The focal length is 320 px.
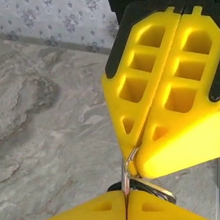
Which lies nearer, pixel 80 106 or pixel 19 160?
pixel 19 160

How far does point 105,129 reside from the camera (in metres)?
0.51

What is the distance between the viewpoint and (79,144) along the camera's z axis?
484mm

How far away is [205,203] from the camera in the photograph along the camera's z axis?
0.40 m

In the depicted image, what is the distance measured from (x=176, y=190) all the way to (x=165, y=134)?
1.076 feet

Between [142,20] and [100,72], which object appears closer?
[142,20]

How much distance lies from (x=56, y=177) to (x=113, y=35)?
45.1 cm

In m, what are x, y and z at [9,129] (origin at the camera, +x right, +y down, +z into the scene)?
(-0.160, 0.030, 0.510)

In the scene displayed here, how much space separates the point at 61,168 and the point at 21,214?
0.08 m

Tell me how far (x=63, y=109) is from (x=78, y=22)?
31.6cm

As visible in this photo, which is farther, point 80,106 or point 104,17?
point 104,17

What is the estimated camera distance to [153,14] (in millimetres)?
127

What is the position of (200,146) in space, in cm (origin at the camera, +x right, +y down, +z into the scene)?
(3.3, 1.3, 11.5)

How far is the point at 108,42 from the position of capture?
0.80 metres

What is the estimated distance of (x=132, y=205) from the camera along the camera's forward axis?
0.265 feet

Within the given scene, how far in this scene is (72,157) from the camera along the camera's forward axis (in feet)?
1.52

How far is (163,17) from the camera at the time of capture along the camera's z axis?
124 millimetres

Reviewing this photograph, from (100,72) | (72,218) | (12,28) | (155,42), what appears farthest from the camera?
(12,28)

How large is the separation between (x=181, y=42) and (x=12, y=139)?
421 millimetres

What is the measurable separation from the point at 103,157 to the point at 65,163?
0.06 m

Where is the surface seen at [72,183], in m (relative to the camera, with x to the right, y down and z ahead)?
(-0.049, 0.096, 0.426)

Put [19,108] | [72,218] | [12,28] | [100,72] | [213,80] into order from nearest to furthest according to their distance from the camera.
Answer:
[72,218], [213,80], [19,108], [100,72], [12,28]

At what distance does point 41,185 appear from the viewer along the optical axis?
16.62 inches
